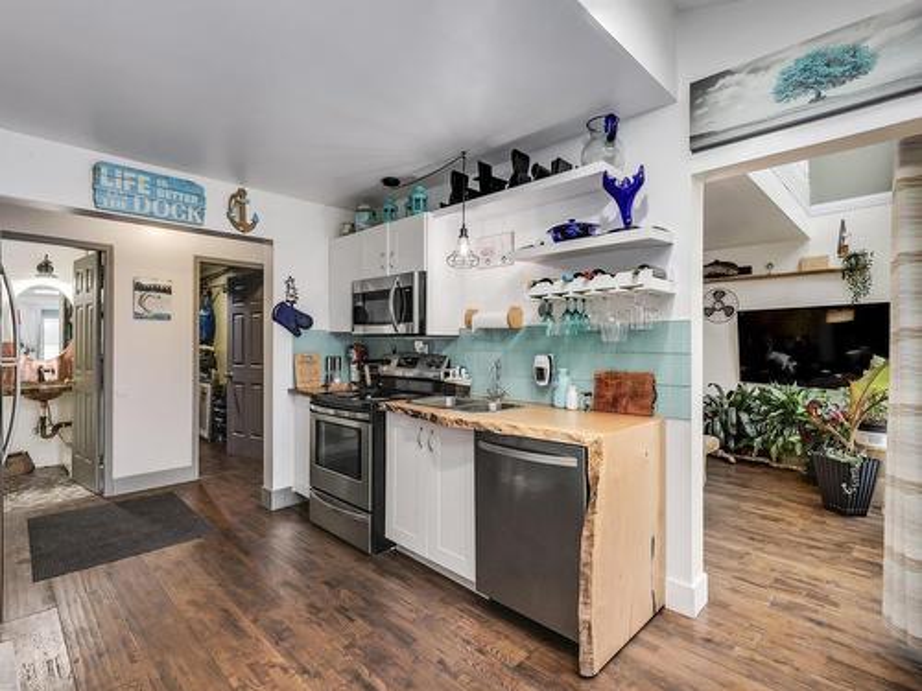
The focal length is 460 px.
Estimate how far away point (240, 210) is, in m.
3.439
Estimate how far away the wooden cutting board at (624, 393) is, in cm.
245.3
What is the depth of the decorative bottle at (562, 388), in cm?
269.1
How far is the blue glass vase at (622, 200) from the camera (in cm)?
229.1
